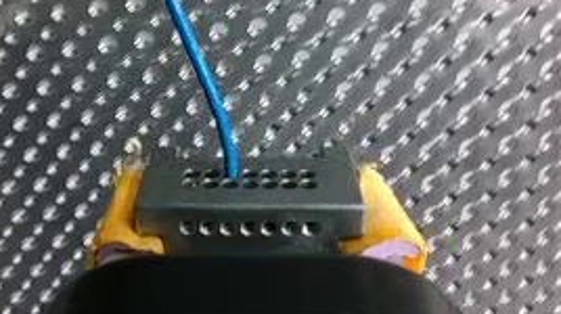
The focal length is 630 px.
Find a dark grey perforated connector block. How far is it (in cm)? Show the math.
Position in the image: (283, 210)
Edges: (136, 204), (360, 199)
Span in pixels = √((360 - 136)² + (204 - 199)²) = 224 px
Real span ≈ 4.0 cm
Distance = focal length × real span / span in pixels = 630 × 4.0 / 224 = 11.2 cm
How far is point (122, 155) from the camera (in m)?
0.357
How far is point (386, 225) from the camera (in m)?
0.118
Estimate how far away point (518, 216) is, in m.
0.347
